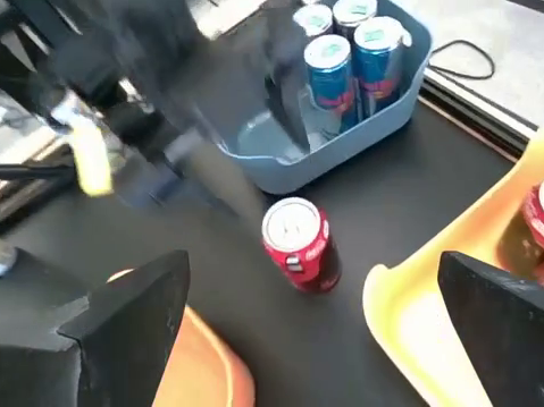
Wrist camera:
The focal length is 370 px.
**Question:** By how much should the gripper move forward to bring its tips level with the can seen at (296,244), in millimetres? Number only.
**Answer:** 200

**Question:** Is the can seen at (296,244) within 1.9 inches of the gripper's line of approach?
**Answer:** No

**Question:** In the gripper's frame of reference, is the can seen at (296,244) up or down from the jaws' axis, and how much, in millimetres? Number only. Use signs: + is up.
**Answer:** -93

